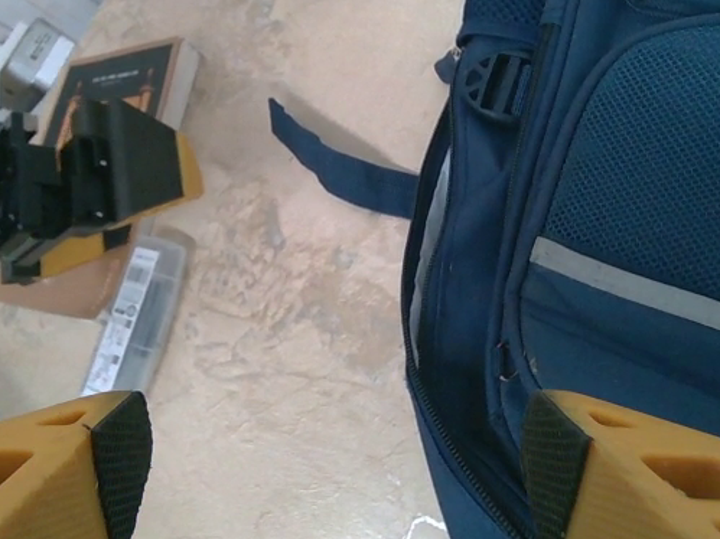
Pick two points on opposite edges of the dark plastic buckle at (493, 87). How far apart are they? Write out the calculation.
Real size ≈ 2.8 cm
Edge pixels: (488, 116), (501, 54)
Size in the image = √((501 - 488)² + (116 - 54)²) = 63 px
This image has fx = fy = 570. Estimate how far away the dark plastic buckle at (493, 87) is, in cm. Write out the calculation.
Depth = focal length · real size / size in the image = 570 · 2.8 / 63 = 25.3 cm
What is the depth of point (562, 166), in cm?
19.6
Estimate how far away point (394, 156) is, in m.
0.31
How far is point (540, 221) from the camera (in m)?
0.19
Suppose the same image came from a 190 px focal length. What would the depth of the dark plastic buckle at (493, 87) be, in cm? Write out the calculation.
Depth = focal length · real size / size in the image = 190 · 2.8 / 63 = 8.4 cm
